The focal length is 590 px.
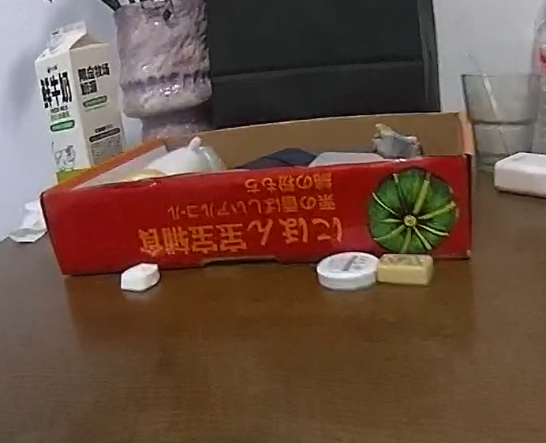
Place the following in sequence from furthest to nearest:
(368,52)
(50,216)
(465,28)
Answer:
1. (465,28)
2. (368,52)
3. (50,216)

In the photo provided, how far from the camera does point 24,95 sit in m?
0.967

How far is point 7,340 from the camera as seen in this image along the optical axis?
0.380 meters

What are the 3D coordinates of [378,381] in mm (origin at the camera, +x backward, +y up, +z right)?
(-259, -73, 48)

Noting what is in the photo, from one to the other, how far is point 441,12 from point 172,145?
35.9 centimetres

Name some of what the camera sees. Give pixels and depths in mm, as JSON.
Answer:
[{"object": "disc", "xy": [347, 269], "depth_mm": 368}, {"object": "white case", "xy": [140, 277], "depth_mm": 417}, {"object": "red box", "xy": [259, 225], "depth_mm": 414}]

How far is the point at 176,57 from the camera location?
707 millimetres

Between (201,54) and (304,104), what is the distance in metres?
0.157

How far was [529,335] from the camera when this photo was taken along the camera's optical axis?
27.7 cm

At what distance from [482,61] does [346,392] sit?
21.84 inches

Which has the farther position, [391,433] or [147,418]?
[147,418]

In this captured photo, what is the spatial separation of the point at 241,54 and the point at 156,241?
1.062 ft

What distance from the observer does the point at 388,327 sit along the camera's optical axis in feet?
1.011

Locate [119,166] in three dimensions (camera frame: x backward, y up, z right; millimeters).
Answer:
(-574, 59, -152)

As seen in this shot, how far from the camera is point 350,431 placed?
0.746 ft

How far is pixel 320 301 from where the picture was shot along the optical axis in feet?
1.161

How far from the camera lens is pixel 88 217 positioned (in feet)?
1.475

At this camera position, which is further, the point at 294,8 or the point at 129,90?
the point at 129,90
